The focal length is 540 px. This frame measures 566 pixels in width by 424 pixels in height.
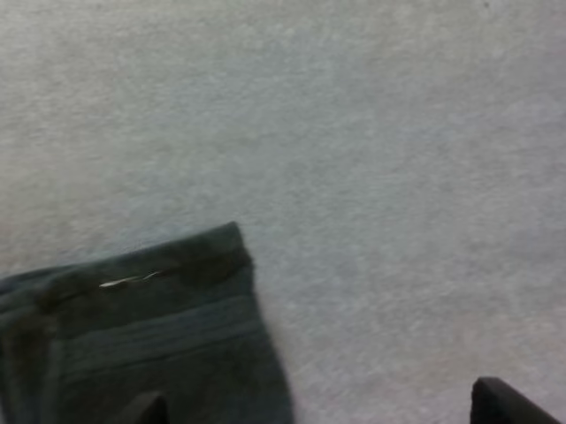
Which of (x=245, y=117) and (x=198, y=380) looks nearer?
(x=198, y=380)

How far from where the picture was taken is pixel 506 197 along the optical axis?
14.74 inches

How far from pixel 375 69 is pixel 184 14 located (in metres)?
0.146

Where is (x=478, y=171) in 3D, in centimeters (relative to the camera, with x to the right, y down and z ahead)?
(12.9, -3.5, 37.9)

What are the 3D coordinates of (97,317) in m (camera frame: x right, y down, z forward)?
(-0.109, 0.054, 0.301)

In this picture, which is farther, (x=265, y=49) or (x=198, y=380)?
(x=265, y=49)

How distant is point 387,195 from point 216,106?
135 millimetres

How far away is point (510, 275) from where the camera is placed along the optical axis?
0.359 meters

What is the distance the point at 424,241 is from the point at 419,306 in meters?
0.044

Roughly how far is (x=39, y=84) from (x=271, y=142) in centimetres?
16.4

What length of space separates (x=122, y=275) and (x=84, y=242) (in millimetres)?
49

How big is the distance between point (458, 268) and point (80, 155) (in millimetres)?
261

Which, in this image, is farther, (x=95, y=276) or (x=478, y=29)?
(x=478, y=29)

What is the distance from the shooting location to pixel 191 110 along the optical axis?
1.230ft

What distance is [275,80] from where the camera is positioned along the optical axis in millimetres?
386

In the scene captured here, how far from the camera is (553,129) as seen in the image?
1.305 ft

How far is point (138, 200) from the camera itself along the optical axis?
354mm

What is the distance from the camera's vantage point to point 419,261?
35.8 centimetres

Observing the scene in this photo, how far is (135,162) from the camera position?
36.2cm

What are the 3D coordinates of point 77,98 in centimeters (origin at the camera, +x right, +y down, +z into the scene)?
(-14.8, -8.4, 37.2)

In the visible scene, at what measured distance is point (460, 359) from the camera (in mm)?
343
